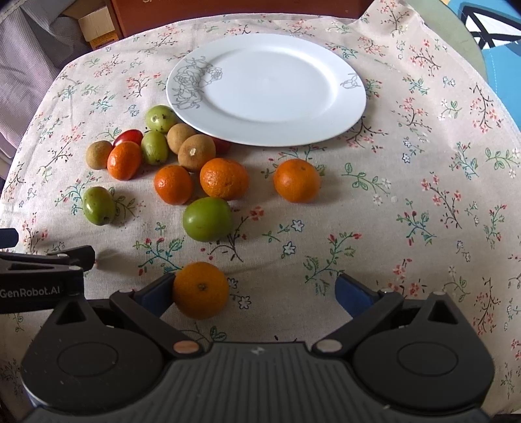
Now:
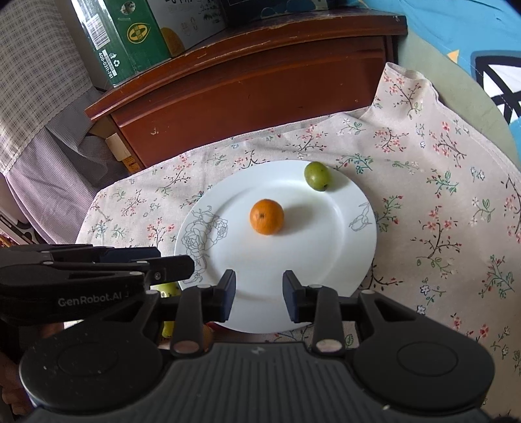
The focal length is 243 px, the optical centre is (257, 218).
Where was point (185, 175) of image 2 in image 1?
[172, 40]
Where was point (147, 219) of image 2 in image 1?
[127, 74]
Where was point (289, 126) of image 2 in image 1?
[281, 15]
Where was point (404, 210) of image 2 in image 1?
[384, 91]
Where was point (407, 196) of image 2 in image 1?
[386, 84]
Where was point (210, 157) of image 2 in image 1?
[201, 27]
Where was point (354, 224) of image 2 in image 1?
[345, 84]
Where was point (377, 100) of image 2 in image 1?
[366, 15]
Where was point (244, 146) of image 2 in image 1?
[236, 22]
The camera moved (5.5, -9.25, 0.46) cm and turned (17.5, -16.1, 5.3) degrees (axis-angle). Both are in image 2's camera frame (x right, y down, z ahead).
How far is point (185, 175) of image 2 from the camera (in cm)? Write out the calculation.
In image 1: (172, 40)
Lens distortion: too large to triangulate
Estimated depth ≈ 36.2 cm
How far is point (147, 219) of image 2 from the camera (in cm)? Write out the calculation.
In image 1: (127, 74)
Lens distortion: too large to triangulate
Estimated depth ≈ 33.1 cm
